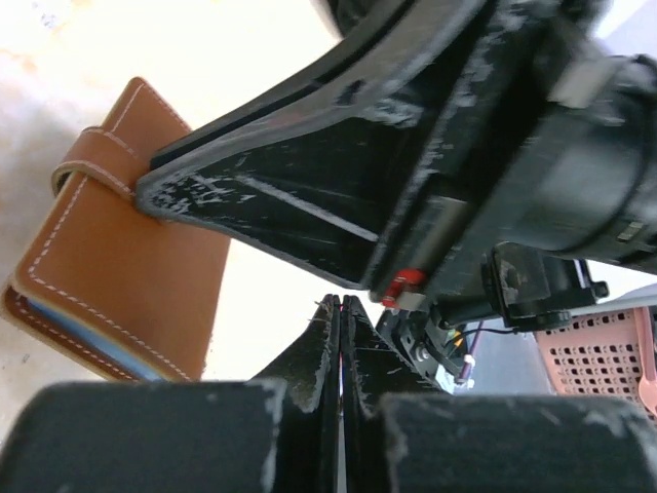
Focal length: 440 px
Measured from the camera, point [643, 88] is 12 centimeters away.
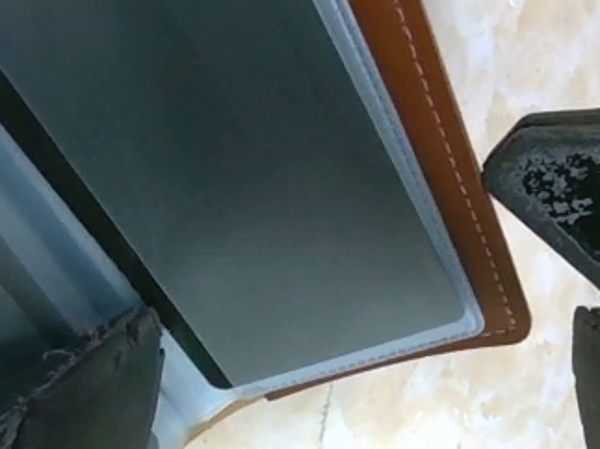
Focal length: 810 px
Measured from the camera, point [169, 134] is 13 centimeters away.
